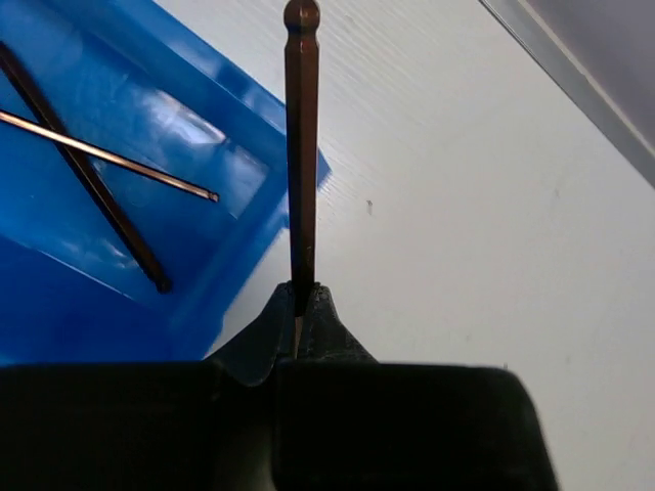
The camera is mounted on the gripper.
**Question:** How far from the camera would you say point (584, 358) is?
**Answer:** 39.5 centimetres

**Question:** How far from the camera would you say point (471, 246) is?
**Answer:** 33.1 centimetres

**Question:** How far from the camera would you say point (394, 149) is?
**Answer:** 29.6 centimetres

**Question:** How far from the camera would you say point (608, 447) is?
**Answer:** 43.3 centimetres

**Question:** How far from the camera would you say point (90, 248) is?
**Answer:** 25.1 centimetres

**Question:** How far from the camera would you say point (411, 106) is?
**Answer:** 29.3 centimetres

